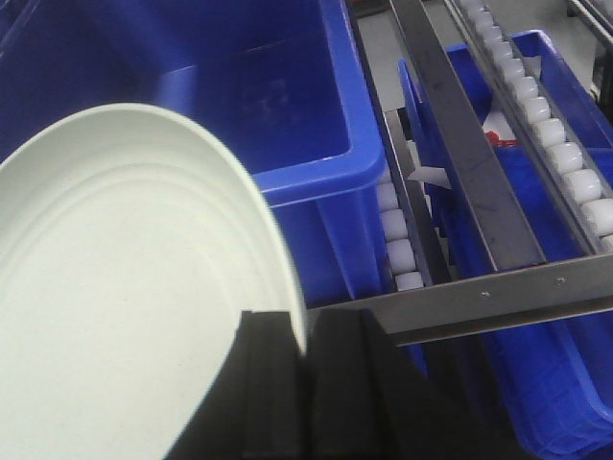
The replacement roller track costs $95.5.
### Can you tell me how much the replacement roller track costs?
The replacement roller track costs $95.5.

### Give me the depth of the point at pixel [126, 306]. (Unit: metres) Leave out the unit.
0.171

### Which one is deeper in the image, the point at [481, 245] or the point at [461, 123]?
point at [461, 123]

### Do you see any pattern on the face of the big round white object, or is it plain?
Plain white, no pattern

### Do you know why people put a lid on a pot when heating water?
A lid traps heat and steam, so the water boils faster.

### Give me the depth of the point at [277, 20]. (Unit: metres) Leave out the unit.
0.638

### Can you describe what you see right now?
A round white plate-like object is close to me at the left, with blue bins and metal rails lined with small white rollers behind it.

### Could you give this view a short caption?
White disc above blue bins and roller rails

